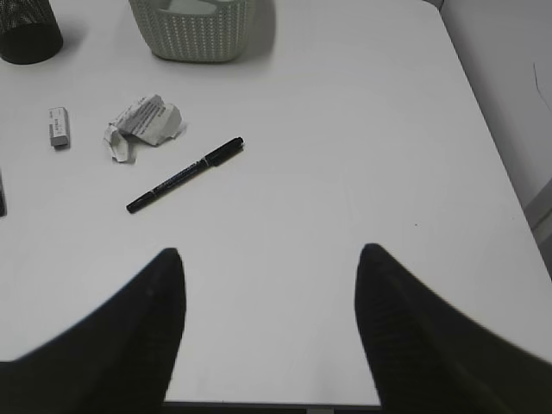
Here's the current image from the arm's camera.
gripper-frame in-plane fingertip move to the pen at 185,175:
8 cm left and 9 cm down
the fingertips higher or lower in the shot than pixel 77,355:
higher
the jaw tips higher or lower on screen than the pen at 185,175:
lower
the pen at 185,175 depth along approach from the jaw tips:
29 cm
